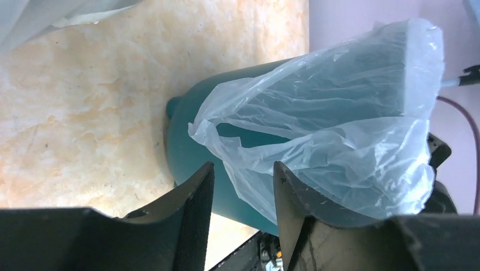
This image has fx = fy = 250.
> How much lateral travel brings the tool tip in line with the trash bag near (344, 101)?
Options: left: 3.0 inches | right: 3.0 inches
right: 3.0 inches
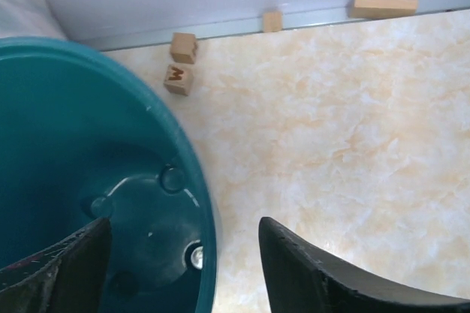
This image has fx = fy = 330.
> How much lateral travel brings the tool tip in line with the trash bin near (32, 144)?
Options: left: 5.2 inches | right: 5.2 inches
left: 5.2 inches
